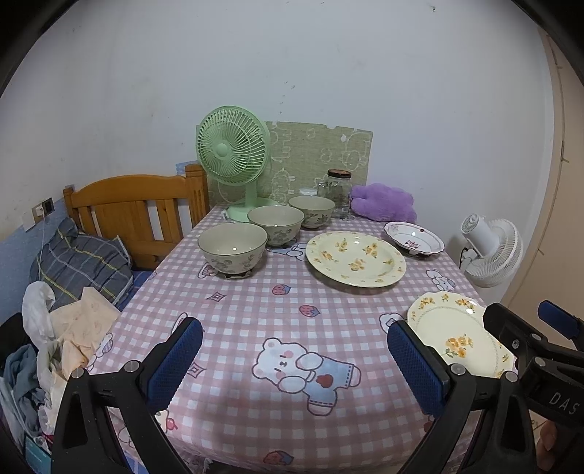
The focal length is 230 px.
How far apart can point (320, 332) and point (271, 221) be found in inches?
12.04

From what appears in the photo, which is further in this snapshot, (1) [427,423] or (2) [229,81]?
(2) [229,81]

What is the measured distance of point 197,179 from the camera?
0.691 metres

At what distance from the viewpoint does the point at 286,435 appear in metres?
0.179

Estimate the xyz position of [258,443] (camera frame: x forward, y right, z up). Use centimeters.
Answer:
(16.9, -3.7, -19.4)

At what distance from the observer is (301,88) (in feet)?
1.841

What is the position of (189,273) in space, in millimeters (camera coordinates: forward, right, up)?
(407, -206, -36)

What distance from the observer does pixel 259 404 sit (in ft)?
0.689

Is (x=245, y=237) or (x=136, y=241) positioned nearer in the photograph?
(x=245, y=237)

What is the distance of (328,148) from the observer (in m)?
0.665

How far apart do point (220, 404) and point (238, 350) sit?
0.271ft

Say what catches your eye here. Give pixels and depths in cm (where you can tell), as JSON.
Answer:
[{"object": "purple plush", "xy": [381, 202], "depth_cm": 65.0}, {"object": "glass jar", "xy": [338, 193]}, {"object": "large yellow-flowered plate", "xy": [355, 258], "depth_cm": 47.2}, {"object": "green fan", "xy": [234, 148], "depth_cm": 47.0}]

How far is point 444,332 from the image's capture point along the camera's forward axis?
290 millimetres

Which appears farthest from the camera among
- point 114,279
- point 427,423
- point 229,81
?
point 114,279

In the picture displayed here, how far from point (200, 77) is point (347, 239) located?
714 millimetres

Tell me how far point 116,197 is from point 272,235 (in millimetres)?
817

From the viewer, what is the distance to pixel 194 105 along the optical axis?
585mm

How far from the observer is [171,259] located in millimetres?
439
